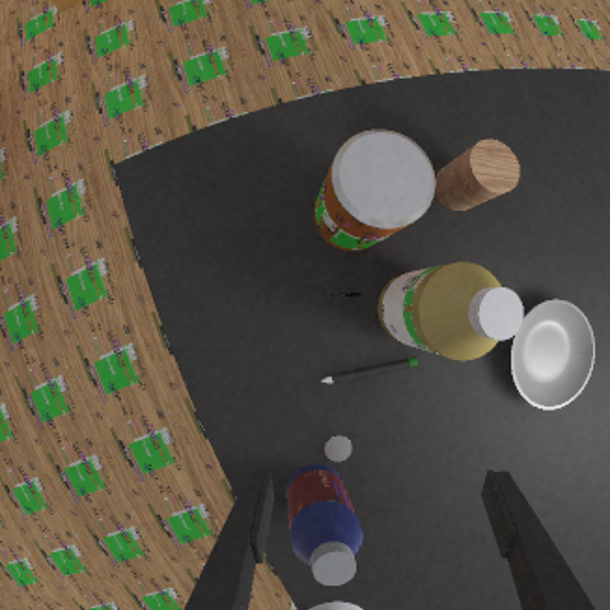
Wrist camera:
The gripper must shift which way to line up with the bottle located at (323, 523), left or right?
Left, no doubt.
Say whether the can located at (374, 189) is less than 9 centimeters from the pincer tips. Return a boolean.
False
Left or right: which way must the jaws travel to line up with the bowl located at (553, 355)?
right
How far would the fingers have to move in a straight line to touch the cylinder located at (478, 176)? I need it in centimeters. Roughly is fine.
The cylinder located at (478, 176) is 26 centimeters away.
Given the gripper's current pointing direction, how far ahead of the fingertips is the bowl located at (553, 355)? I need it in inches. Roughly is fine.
Around 11 inches forward.
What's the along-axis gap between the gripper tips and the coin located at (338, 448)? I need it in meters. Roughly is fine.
0.21 meters in the pointing direction.
